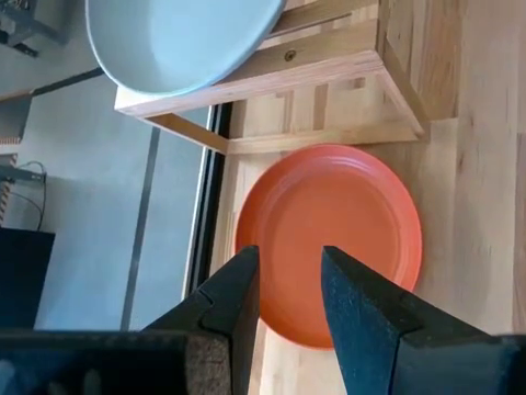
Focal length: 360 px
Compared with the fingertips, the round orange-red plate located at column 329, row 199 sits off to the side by 6 cm to the right.
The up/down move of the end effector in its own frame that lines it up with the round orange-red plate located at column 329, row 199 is 7 cm down.
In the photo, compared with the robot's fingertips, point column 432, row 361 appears lower.
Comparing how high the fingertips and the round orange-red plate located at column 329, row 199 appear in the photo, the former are lower.
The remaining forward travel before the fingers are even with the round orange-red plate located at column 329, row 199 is 25 cm.
